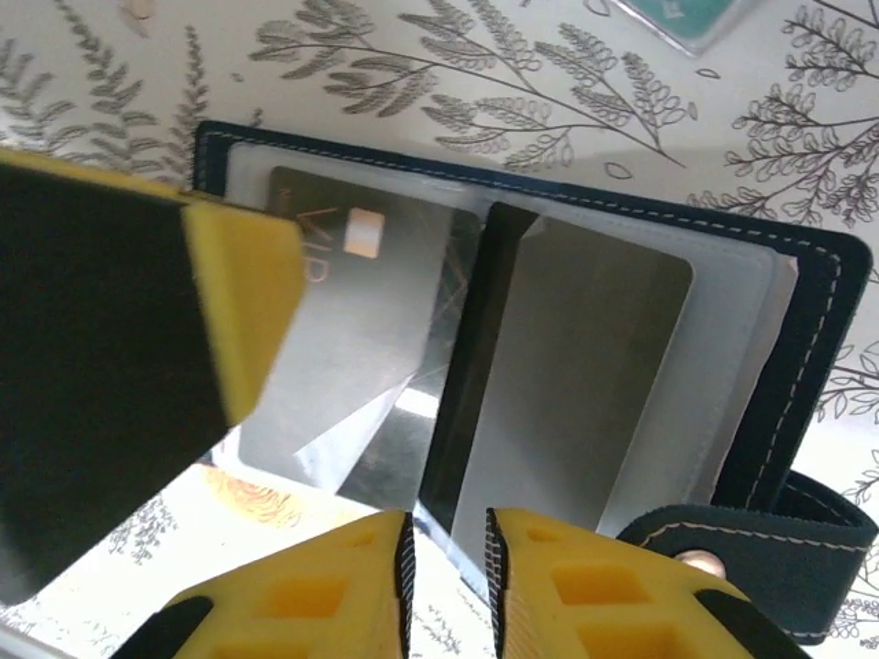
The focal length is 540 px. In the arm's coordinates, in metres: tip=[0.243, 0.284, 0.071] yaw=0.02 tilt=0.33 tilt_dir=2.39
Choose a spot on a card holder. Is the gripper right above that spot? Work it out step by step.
Card holder: pixel (789, 529)
Spot straight below the gripper: (491, 430)
Offset right in the picture ≈ 0.053 m
Offset up in the picture ≈ 0.006 m (as if seen from straight overhead; perspective puts the point's pixel below the landing spot)
Picture right, in the arm's axes = (cos(yaw), sin(yaw)) = (cos(0.02), sin(0.02)) = (1.000, 0.020)
Picture up, in the arm's axes = (-sin(yaw), cos(yaw)) = (-0.020, 1.000)
Move = offset right × picture right + offset up × picture up = 0.053 × (1.000, 0.020) + 0.006 × (-0.020, 1.000) = (0.053, 0.007) m
Goal = tip + move = (0.243, 0.284) + (0.053, 0.007) = (0.296, 0.291) m
Distance to move = √(0.053² + 0.007²) = 0.053 m
Lined up (within 0.02 m)? 0.053 ≥ 0.02, so no
